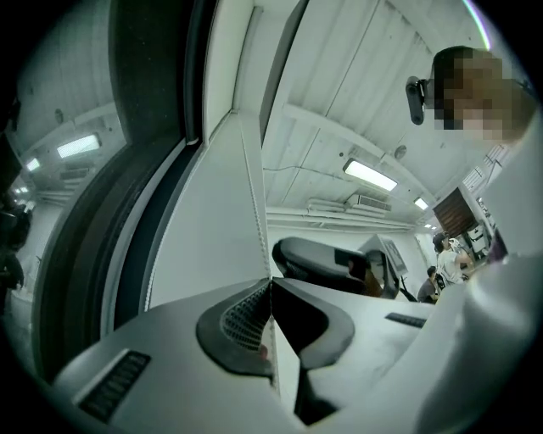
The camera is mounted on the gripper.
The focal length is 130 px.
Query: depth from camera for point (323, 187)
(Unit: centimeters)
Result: 200.4 centimeters
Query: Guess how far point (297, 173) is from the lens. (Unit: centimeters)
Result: 173.7 centimeters
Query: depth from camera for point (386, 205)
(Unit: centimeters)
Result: 239.0 centimeters
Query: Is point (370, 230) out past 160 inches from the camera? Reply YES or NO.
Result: NO
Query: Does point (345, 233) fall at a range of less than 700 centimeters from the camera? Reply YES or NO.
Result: YES
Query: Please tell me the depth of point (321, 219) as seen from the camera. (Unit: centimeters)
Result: 214.8 centimeters
